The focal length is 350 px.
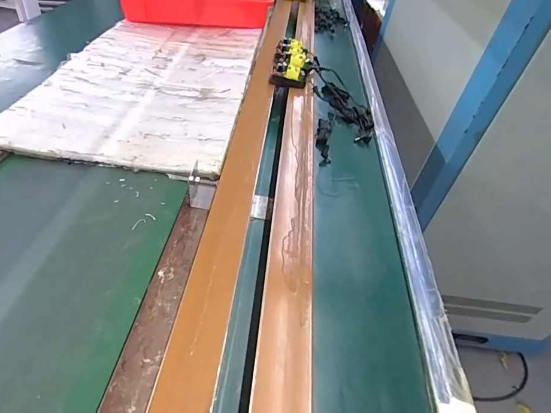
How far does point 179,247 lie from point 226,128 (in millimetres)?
272

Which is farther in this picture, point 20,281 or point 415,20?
point 415,20

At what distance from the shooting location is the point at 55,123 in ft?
1.894

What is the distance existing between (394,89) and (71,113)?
87.9cm

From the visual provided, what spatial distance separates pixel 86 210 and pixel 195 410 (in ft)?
1.078

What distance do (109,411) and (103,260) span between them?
175 mm

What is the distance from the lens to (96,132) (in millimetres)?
583

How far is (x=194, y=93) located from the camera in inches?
28.82

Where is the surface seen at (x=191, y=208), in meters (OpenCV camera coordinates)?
(-0.120, 0.003, 0.497)

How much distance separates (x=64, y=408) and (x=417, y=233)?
0.455 metres

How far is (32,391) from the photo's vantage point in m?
0.304

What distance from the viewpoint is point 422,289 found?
0.435 m

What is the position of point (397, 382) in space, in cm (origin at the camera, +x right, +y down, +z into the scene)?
(12.2, 17.8, 36.7)

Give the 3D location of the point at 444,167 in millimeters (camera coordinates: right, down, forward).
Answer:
(343, -79, 754)

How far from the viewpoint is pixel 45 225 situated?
17.57 inches

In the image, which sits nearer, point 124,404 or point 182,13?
point 124,404

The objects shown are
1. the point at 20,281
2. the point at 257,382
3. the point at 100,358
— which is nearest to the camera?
the point at 257,382

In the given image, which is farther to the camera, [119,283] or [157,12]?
[157,12]

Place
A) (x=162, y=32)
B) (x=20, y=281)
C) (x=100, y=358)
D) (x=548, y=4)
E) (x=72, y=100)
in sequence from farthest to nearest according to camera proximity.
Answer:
(x=162, y=32) > (x=72, y=100) > (x=548, y=4) > (x=20, y=281) > (x=100, y=358)

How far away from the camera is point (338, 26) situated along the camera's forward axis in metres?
1.256

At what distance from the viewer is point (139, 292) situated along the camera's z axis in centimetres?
39.1

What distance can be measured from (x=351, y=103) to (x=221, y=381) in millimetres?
664

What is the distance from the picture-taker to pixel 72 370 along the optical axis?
320 millimetres
